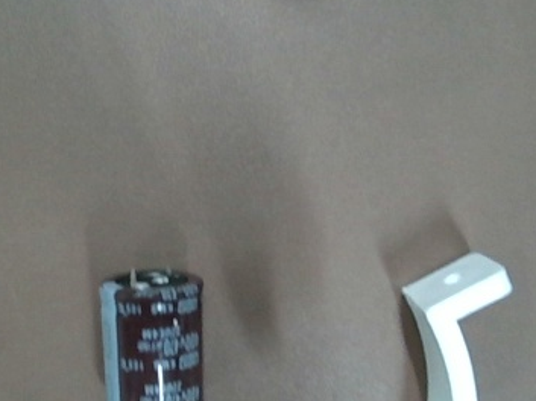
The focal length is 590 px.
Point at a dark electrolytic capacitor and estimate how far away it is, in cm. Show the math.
Pixel: (157, 354)
Edge pixels: (106, 359), (203, 357)
Span in the image = sqrt((203 - 106)**2 + (359 - 357)**2) = 97 px
Actual span ~ 2.8 cm
Distance from the camera = focal length * actual span / span in the image = 590 * 2.8 / 97 = 17.0 cm
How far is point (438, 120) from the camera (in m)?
0.179
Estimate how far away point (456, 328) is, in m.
0.166
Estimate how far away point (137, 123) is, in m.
0.180
